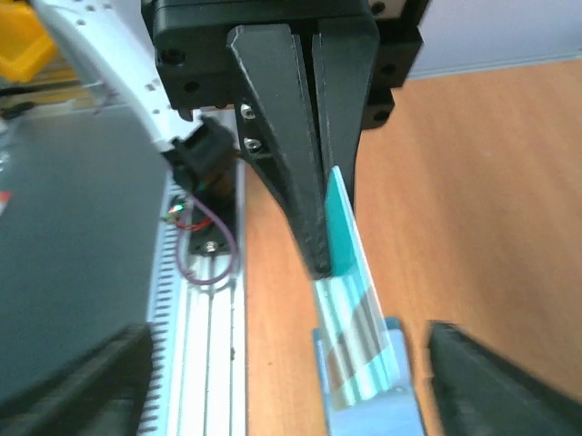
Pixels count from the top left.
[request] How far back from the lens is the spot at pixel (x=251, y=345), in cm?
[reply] Depth: 44.3 cm.
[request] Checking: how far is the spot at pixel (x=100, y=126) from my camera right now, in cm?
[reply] About 69.1 cm.
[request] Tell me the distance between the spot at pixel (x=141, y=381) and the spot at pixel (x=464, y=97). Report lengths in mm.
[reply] Just about 699 mm.
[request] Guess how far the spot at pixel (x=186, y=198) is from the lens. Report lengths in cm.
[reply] Its depth is about 56.6 cm.
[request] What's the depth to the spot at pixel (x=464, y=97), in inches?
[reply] It's roughly 25.0 in from the lens.
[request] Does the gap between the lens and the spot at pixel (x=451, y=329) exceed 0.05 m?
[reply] Yes
